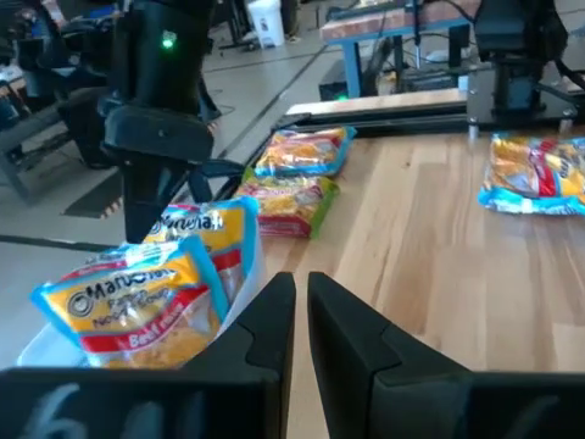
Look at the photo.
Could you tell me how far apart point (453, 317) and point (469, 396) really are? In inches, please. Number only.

12.6

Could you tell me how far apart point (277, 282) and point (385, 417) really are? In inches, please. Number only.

1.8

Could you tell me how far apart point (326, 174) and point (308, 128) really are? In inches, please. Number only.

6.8

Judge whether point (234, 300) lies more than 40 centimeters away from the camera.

no

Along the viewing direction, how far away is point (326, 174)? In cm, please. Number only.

53.8

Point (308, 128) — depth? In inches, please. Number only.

26.8

